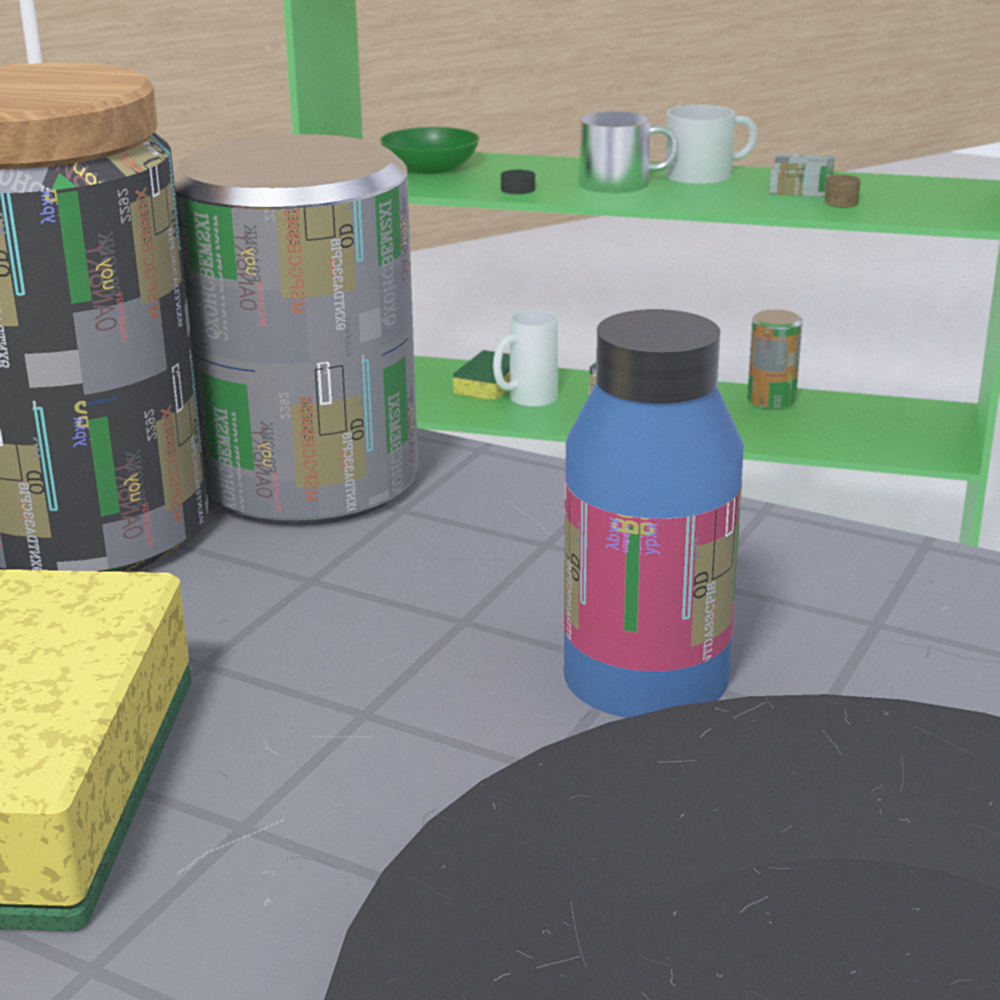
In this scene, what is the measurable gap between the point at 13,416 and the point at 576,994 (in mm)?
235

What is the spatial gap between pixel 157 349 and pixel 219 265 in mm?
33

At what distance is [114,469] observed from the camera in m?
0.457

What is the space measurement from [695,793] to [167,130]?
3218 millimetres

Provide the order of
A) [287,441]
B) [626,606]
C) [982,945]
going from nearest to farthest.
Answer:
[982,945]
[626,606]
[287,441]

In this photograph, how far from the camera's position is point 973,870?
0.345 metres

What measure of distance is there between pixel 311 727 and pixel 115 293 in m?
0.134

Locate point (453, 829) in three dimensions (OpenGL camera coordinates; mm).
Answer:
(-10, -71, -341)

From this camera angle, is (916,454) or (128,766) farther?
(916,454)

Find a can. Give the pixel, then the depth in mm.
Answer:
[300, 324], 472 mm

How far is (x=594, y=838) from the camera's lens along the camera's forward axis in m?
0.347

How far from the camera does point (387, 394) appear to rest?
1.632 feet

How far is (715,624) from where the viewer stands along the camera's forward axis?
1.314 ft

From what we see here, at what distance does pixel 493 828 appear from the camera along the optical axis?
34.4 cm

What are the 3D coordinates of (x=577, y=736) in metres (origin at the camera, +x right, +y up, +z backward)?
(0.018, -0.056, -0.370)

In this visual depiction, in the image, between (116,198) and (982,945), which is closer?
(982,945)

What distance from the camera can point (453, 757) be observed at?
393 mm

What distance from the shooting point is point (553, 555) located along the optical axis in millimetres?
486
